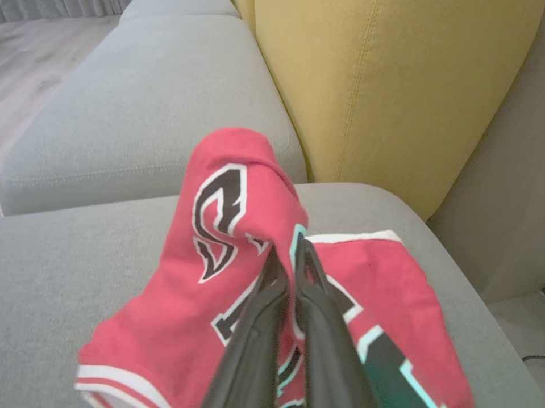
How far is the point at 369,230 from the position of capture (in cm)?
34.8

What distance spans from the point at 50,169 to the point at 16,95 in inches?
59.50

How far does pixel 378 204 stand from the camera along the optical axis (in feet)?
1.30

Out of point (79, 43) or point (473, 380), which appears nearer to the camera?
point (473, 380)

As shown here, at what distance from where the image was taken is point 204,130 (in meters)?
0.54

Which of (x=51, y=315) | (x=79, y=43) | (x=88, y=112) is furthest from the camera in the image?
(x=79, y=43)

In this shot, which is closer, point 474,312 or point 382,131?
point 474,312

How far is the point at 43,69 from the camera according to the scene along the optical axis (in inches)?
71.23

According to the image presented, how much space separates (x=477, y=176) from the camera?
0.53 m

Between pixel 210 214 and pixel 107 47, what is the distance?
1032 millimetres

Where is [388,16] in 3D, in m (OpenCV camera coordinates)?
(0.148, -0.240, 0.362)

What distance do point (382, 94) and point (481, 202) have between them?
31.6cm

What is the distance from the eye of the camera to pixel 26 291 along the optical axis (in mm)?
265

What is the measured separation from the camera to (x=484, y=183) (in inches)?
20.45

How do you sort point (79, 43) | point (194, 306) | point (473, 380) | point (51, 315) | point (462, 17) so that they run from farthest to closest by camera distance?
1. point (79, 43)
2. point (462, 17)
3. point (51, 315)
4. point (473, 380)
5. point (194, 306)

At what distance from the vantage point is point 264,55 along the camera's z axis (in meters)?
1.10

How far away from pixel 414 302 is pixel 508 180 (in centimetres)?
39.0

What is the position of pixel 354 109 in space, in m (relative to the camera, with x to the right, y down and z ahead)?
(0.130, -0.150, 0.449)

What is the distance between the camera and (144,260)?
29.5cm

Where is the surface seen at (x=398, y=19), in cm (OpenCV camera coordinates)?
(16.0, -23.6, 36.1)

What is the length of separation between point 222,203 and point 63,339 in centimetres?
22.7

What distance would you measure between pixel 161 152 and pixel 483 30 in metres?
0.52

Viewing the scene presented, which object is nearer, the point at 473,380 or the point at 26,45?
the point at 473,380
